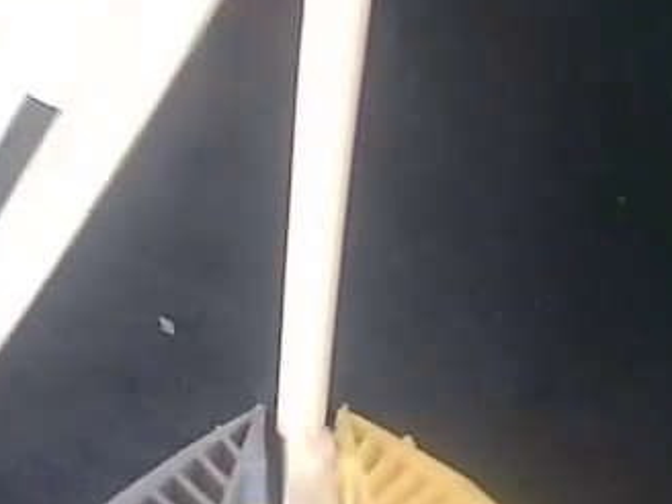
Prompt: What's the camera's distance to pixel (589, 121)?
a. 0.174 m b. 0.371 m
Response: a. 0.174 m

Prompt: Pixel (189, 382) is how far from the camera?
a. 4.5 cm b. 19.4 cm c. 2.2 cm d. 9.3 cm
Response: b. 19.4 cm

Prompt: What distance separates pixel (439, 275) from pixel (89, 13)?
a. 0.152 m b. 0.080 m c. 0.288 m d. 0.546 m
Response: b. 0.080 m

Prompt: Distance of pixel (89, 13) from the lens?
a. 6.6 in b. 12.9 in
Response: a. 6.6 in

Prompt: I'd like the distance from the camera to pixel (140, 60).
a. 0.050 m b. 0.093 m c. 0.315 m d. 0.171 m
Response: d. 0.171 m

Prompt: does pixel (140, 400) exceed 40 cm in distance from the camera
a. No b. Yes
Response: a. No

